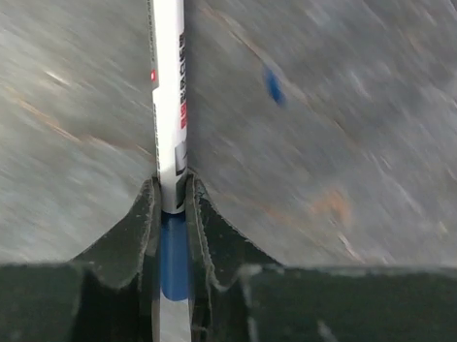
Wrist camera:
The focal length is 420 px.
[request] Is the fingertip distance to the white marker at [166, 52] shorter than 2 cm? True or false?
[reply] false
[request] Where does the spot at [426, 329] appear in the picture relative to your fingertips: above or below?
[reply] below
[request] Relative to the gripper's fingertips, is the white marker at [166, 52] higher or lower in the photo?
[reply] higher
